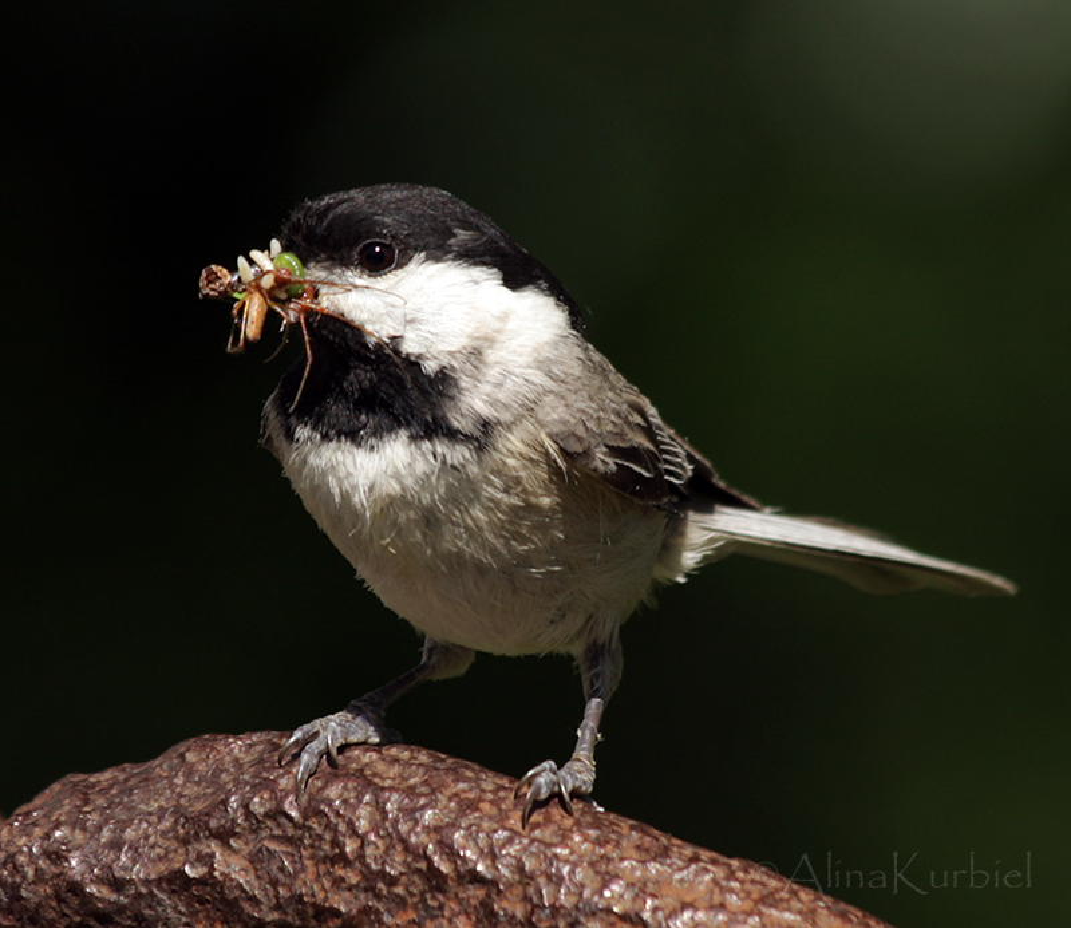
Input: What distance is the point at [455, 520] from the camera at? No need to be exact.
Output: Approx. 219 mm.
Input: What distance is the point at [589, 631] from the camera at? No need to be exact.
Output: Approx. 242 mm.
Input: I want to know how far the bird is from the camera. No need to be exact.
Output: Approx. 221 mm.
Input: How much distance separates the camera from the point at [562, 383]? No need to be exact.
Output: Approx. 232 mm.
